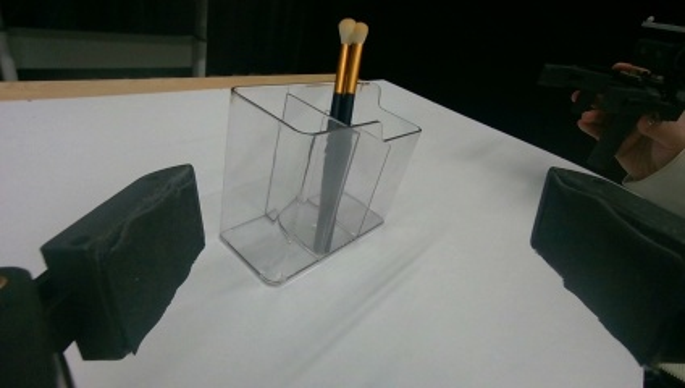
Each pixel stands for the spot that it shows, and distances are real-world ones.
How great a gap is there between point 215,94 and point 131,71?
1.76 m

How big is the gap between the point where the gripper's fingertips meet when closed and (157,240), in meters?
0.06

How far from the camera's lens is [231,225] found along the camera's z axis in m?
0.22

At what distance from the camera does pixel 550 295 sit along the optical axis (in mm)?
271

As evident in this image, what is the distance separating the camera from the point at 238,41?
2341mm

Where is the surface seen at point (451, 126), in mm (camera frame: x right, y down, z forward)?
(183, -113, 588)

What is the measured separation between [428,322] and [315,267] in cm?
7.9

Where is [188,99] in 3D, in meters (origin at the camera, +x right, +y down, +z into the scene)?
(-0.182, -0.112, 0.411)

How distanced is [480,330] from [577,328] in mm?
83

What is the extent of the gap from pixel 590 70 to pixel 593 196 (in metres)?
0.45

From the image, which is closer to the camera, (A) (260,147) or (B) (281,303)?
(A) (260,147)

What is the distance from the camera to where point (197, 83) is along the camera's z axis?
520 mm

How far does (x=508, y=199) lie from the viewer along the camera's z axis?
402 mm

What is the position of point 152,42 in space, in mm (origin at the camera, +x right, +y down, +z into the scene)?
(-867, -691, 1590)

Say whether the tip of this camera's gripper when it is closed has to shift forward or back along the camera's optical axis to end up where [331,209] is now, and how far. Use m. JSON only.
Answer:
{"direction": "forward", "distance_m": 0.104}

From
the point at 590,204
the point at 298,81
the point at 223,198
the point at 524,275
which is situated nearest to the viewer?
the point at 590,204

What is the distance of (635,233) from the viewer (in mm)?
64

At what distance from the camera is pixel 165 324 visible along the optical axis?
17.3 centimetres

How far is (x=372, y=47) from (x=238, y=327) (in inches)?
49.27

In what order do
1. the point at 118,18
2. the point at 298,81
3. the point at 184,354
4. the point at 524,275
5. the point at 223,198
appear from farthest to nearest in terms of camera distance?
the point at 118,18
the point at 298,81
the point at 524,275
the point at 223,198
the point at 184,354

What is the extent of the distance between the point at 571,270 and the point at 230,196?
0.18 m

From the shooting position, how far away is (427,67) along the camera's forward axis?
3.679 ft

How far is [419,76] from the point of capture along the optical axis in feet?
3.77

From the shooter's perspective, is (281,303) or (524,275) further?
(524,275)

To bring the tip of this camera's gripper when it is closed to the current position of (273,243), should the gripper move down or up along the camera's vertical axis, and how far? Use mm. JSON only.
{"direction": "down", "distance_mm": 32}

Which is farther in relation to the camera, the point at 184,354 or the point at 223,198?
the point at 223,198

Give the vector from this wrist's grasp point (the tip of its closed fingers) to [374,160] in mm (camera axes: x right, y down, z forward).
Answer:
(15, -16, 111)
